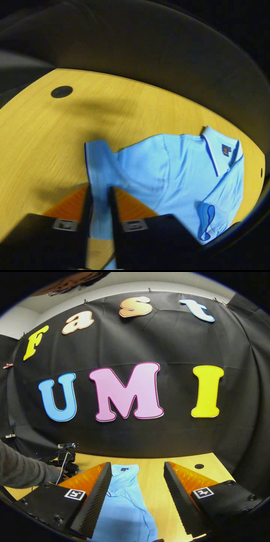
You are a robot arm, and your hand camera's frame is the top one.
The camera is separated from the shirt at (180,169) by 190 millimetres.
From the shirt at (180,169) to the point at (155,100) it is 169 millimetres.
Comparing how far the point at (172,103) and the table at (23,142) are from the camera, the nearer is the table at (23,142).
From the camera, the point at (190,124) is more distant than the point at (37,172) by 125 millimetres.
